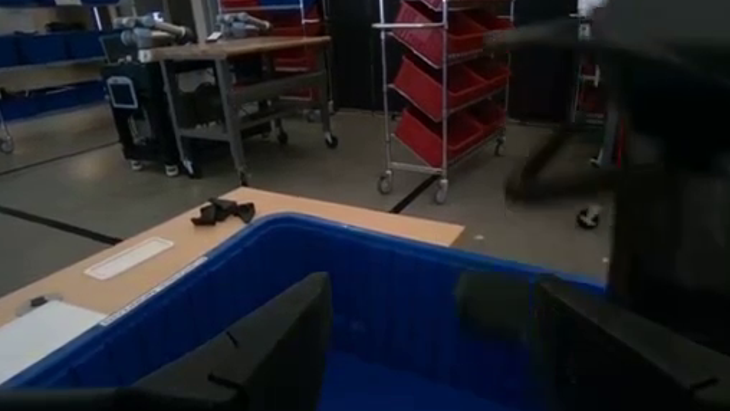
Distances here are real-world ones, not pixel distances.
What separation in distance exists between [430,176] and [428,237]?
2.457m

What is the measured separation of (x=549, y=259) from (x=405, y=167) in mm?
1285

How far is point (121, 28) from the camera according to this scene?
3.600 metres

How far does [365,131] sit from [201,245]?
3.664m

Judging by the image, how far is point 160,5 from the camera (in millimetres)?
5706

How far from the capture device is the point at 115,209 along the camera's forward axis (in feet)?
10.748

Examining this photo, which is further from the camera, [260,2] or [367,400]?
[260,2]

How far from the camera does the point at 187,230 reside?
1.204 meters

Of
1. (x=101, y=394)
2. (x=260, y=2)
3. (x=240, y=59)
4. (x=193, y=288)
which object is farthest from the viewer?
(x=260, y=2)

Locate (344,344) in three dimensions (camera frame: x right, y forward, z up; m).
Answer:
(-0.028, 0.649, -0.194)

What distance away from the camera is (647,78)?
161mm

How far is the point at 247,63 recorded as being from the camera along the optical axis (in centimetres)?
394.8

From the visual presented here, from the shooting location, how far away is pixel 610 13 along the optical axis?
0.174 meters

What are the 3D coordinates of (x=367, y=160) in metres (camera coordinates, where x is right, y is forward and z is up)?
(0.023, 3.865, 0.373)

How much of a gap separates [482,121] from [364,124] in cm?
170.5

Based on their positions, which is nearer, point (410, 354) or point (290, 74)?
point (410, 354)

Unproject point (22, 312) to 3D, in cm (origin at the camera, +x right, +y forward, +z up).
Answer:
(-62.2, 87.6, -19.5)

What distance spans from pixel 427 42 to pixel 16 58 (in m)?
4.290

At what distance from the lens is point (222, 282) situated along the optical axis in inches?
21.66

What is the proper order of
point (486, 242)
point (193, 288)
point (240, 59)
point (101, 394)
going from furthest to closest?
point (240, 59) > point (486, 242) > point (193, 288) > point (101, 394)

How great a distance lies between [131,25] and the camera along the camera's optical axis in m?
3.526

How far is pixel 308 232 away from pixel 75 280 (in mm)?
652

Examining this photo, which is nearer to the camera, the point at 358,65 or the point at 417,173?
the point at 417,173
